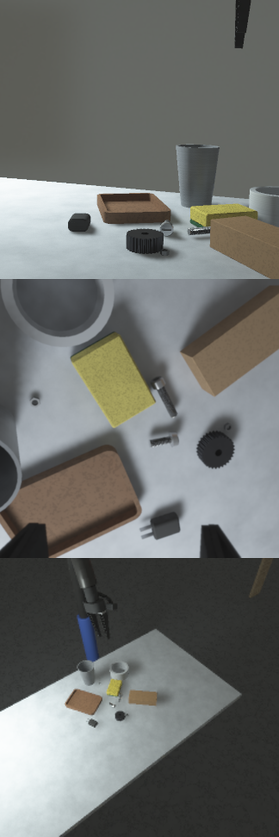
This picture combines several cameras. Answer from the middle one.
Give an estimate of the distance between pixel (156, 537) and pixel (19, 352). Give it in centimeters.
28.6 cm.

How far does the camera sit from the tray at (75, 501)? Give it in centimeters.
42.4 cm.

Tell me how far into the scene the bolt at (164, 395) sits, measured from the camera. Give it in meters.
0.395 m.

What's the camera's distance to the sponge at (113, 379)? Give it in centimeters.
35.9 cm.

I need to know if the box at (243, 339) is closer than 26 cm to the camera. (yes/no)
No.

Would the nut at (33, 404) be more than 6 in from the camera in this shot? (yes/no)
Yes.

